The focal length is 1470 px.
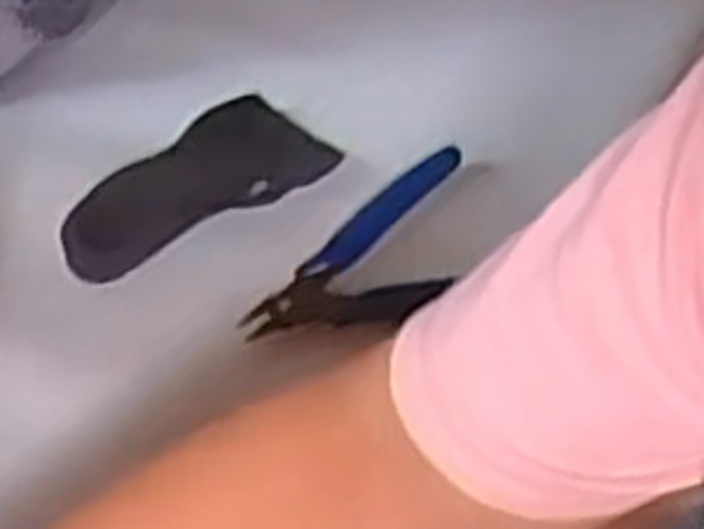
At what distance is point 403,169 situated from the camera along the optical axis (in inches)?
23.90

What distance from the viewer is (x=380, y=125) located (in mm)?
625

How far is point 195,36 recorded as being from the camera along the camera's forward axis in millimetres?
670

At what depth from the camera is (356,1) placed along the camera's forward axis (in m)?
0.69

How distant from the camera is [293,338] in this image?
53.5cm

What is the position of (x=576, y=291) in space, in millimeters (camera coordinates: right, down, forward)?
(47, 6, 317)

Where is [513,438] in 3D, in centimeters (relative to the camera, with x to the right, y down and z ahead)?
(3.6, 3.9, 33.1)

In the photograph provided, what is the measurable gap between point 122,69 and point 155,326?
159 mm

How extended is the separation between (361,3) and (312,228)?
154 millimetres

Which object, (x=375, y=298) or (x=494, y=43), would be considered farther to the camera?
(x=494, y=43)

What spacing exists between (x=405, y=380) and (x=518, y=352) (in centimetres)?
3.4

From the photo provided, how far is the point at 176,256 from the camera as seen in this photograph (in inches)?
22.26

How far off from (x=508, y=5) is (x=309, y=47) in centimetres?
9.5

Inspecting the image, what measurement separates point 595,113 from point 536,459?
31.6 cm

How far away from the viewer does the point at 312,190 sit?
586 millimetres

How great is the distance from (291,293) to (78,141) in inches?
5.59

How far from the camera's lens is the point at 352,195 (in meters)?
0.59

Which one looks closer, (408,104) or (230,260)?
(230,260)

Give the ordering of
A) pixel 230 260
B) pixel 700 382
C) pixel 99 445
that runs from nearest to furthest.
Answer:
pixel 700 382, pixel 99 445, pixel 230 260

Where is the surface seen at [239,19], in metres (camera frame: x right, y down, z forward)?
(-0.052, -0.113, 0.678)

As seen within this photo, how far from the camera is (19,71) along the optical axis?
2.115ft

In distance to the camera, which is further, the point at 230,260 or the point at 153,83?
the point at 153,83

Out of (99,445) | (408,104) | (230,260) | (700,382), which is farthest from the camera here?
(408,104)
